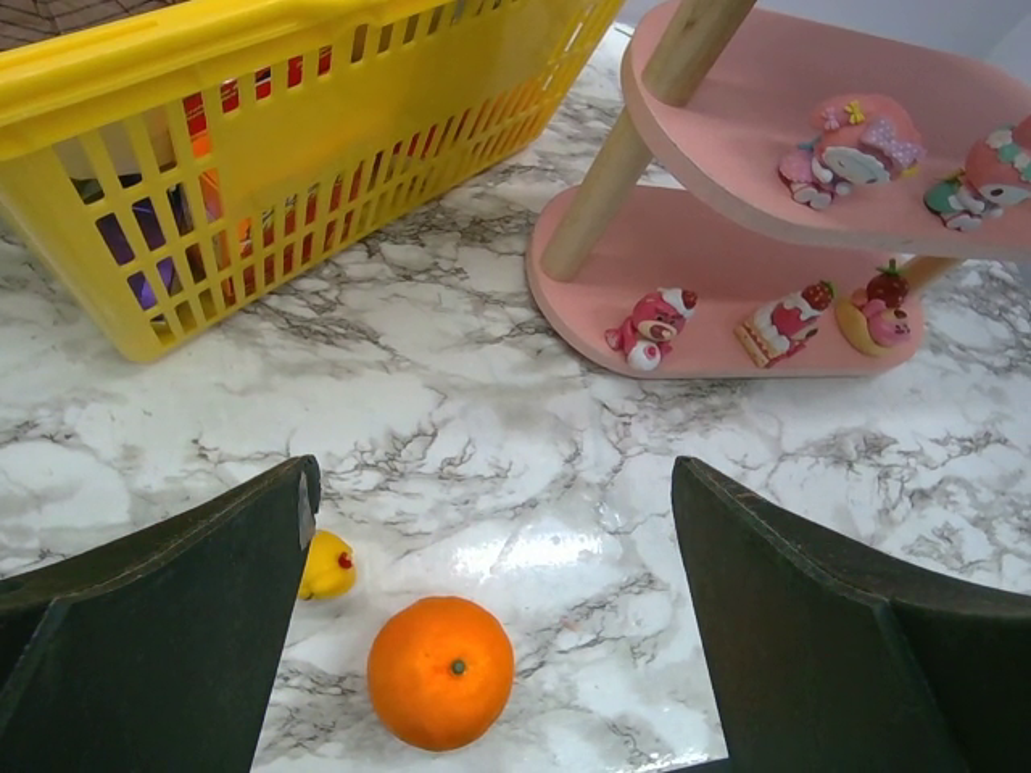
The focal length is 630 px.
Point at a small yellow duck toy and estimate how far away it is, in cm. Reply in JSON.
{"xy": [331, 575], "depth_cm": 31.9}
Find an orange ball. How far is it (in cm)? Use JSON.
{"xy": [442, 661], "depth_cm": 30.4}
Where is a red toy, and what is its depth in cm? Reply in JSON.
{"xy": [661, 314], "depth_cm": 42.4}
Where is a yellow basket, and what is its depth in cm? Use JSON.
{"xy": [198, 148], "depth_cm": 25.6}
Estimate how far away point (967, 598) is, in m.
0.067
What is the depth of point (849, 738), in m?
0.071
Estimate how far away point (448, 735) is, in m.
0.302
